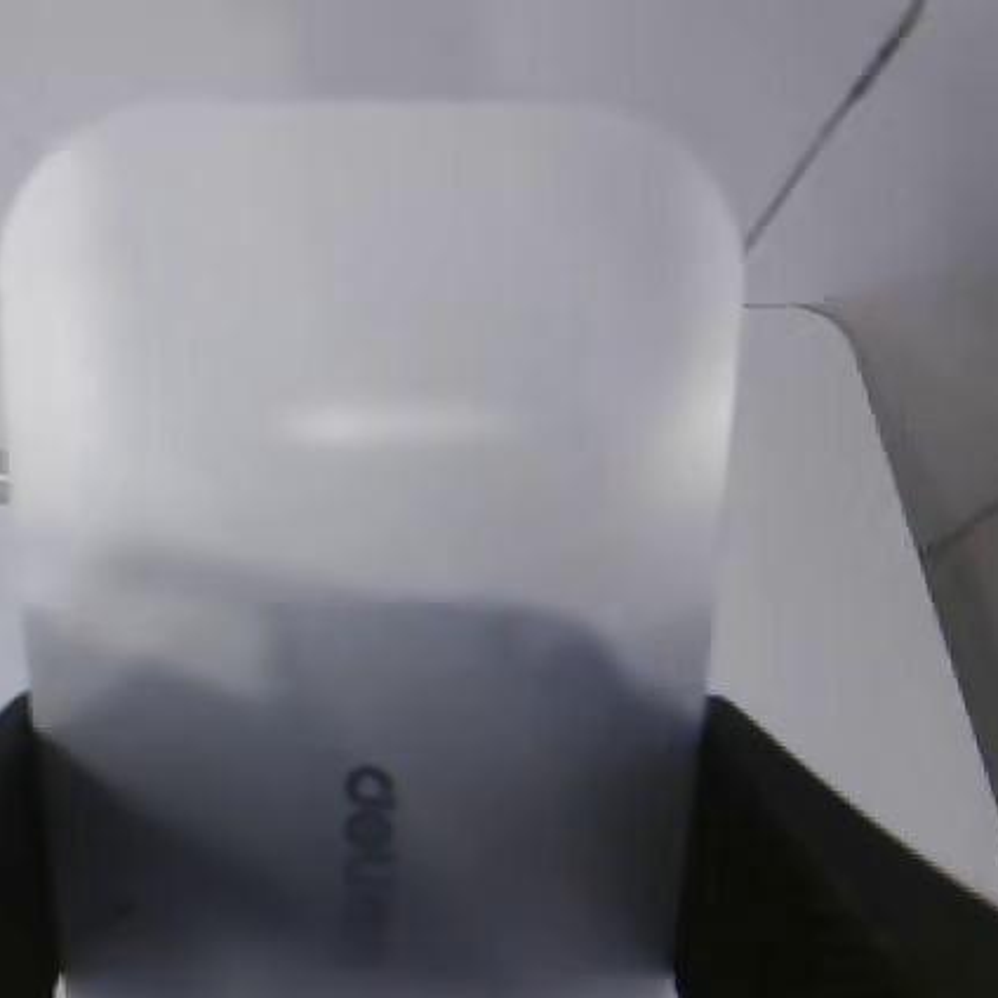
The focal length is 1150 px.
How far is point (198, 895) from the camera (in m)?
0.106
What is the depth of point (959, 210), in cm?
52.6
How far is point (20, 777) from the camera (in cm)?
9.9
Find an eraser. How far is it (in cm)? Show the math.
Pixel: (370, 540)
Opposite edges: (24, 616), (709, 616)
Span in pixels = 709 − 24 = 685 px
Actual span ≈ 5.9 cm
Depth = focal length × actual span / span in pixels = 1150 × 5.9 / 685 = 9.9 cm
